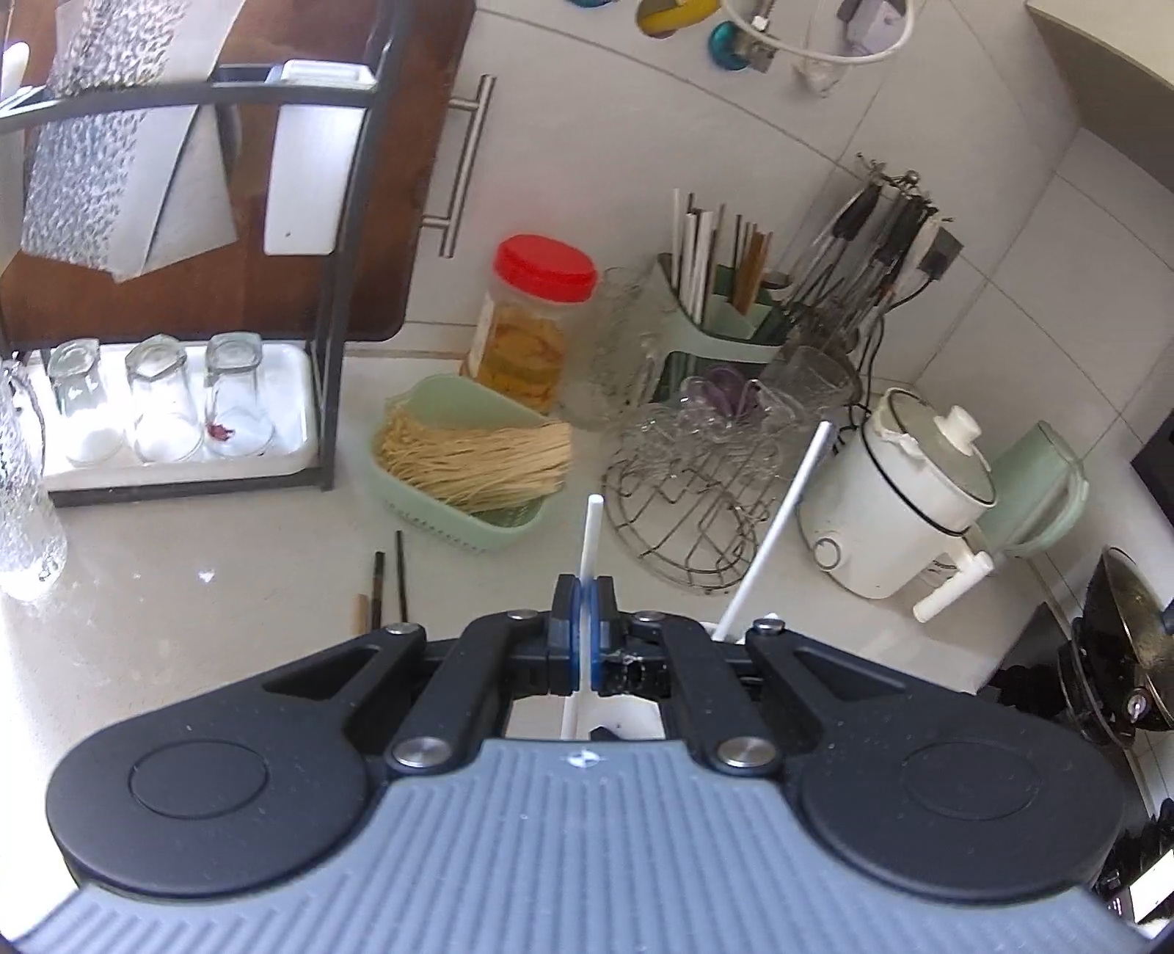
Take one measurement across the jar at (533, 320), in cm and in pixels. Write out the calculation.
Real size ≈ 7.8 cm
Opposite edges: (484, 304), (566, 332)
Apparent size = √((566 − 484)² + (332 − 304)²) = 87 px
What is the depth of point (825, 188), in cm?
58.3
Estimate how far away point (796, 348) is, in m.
0.581
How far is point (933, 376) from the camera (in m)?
1.045
